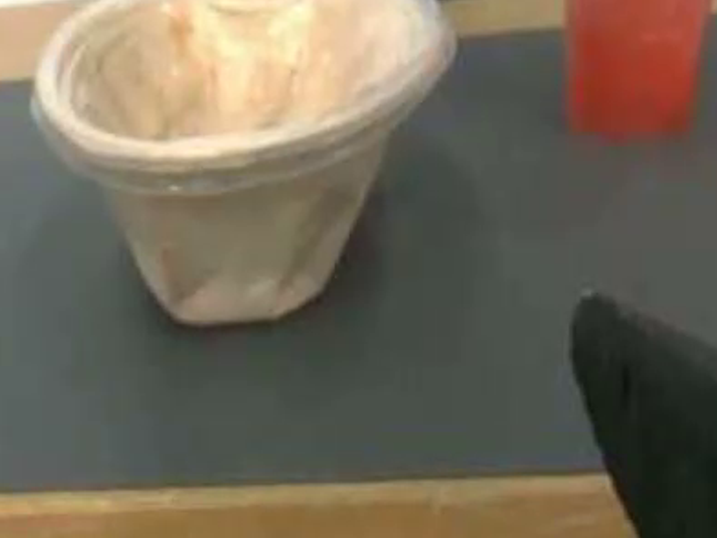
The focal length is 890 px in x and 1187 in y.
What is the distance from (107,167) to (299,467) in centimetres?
8.9

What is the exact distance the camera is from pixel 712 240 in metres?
0.367

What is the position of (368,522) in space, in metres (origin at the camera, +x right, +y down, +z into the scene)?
(0.002, 0.055, 0.264)

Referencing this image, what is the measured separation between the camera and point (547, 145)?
0.454 meters

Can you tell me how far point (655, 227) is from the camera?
0.377 m

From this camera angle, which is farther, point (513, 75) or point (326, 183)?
point (513, 75)

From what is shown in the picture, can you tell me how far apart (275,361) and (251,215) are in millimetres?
47

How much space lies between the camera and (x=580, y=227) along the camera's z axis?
0.381 m

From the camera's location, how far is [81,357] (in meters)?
0.314

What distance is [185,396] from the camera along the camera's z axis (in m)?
0.296

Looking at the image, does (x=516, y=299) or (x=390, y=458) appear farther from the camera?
(x=516, y=299)

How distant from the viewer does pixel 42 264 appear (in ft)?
1.223

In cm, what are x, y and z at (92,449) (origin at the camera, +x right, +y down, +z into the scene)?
(-8.4, 4.3, 27.3)

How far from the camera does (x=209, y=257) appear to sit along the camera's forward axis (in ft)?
0.966

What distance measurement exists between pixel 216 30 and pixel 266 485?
0.698ft

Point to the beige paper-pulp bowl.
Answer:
(242, 129)

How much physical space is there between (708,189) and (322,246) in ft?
0.584

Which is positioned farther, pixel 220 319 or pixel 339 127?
pixel 220 319
